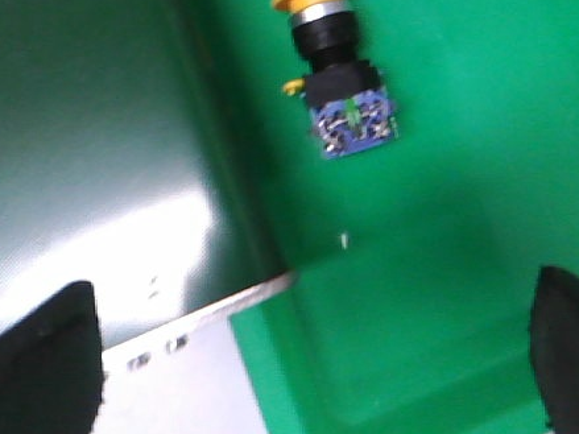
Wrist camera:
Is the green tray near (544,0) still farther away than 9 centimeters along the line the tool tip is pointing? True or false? true
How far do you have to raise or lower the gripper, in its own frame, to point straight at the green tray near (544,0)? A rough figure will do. 0.03 meters up
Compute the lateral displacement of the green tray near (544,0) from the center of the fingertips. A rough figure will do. 0.11 meters to the right
